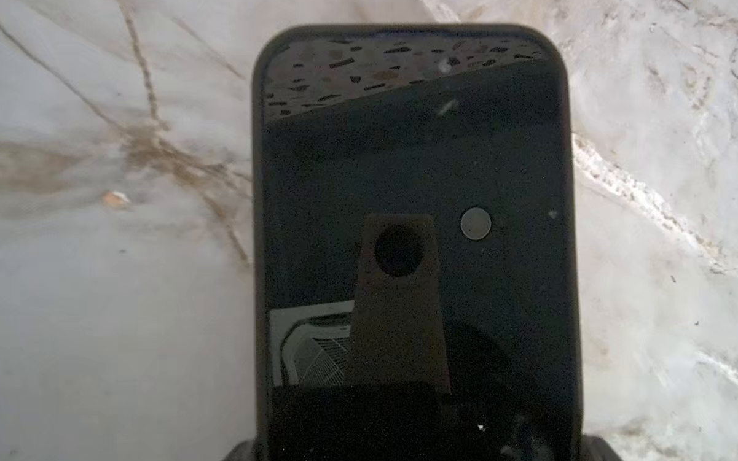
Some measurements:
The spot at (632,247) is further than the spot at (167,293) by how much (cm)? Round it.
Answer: 2 cm
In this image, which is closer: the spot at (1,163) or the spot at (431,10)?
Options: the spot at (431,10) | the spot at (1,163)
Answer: the spot at (1,163)
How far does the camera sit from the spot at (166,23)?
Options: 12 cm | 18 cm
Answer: 12 cm
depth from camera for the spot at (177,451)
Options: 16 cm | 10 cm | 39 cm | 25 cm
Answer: 10 cm
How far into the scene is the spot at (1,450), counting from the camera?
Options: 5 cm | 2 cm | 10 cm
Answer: 10 cm
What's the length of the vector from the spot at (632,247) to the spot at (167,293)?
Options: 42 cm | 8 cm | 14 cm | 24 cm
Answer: 14 cm
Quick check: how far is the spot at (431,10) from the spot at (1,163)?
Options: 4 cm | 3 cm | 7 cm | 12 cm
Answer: 12 cm
